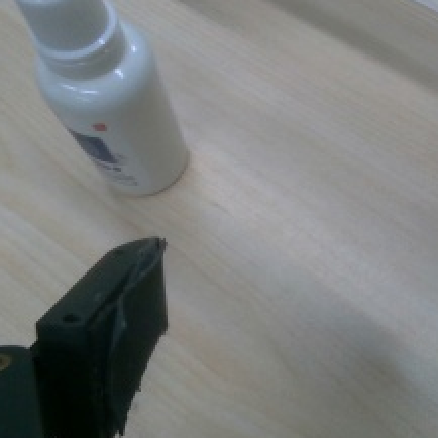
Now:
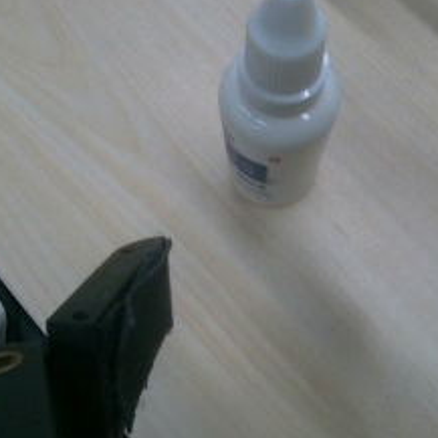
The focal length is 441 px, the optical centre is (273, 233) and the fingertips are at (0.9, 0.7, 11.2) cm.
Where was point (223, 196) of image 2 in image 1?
[98, 195]
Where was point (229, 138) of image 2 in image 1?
[61, 118]
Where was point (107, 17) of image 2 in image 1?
out of view
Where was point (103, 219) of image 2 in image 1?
out of view
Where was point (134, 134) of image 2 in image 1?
[7, 152]
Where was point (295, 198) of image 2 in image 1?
[168, 182]
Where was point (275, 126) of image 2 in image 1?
[88, 88]
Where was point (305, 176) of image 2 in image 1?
[165, 154]
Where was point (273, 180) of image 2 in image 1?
[120, 157]
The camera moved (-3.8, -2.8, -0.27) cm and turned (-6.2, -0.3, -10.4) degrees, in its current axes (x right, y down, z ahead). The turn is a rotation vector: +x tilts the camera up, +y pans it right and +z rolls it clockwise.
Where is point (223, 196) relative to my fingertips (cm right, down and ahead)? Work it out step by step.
Same point in image 1: (98, 195)
Lens distortion: small
With the camera's turn undone = (98, 195) rotated by (6.2, 0.3, 10.4) degrees = (112, 115)
Parallax in x = 112 − 223 = -111 px
Pixels from centre = 112 − 273 = -161 px
Depth = (focal length × move right − pixels from centre × move ahead) ÷ parallax = (441 × (-3.8) − (-161) × (-0.27)) ÷ (-111) = (-1675.8 − 43.47) ÷ (-111) = -1719.27 ÷ (-111) = 15.5 cm
Right of the camera = (x − centre x) × depth ÷ focal length = (223 − 273) × 15.5 ÷ 441 = -1.8 cm
Down from the camera = (y − centre y) × depth ÷ focal length = (196 − 233) × 15.5 ÷ 441 = -1.3 cm
Offset = (right, down, depth) − fingertips = (-1.8, -1.3, 15.5) − (0.9, 0.7, 11.2) = (-2.7, -2.0, 4.3) cm
Is that point where the fingertips would close? no
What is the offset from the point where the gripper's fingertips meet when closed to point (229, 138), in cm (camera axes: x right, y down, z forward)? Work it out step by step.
Same point in image 1: (61, 118)
Lens distortion: small
With the camera's turn undone = (61, 118) rotated by (6.2, 0.3, 10.4) degrees = (85, 28)
Parallax in x = 85 − 229 = -144 px
Pixels from centre = 85 − 273 = -188 px
Depth = (focal length × move right − pixels from centre × move ahead) ÷ parallax = (441 × (-3.8) − (-188) × (-0.27)) ÷ (-144) = (-1675.8 − 50.76) ÷ (-144) = -1726.56 ÷ (-144) = 12.0 cm
Right of the camera = (x − centre x) × depth ÷ focal length = (229 − 273) × 12.0 ÷ 441 = -1.2 cm
Down from the camera = (y − centre y) × depth ÷ focal length = (138 − 233) × 12.0 ÷ 441 = -2.6 cm
Offset = (right, down, depth) − fingertips = (-1.2, -2.6, 12.0) − (0.9, 0.7, 11.2) = (-2.1, -3.3, 0.8) cm
Is that point where the fingertips would close? no
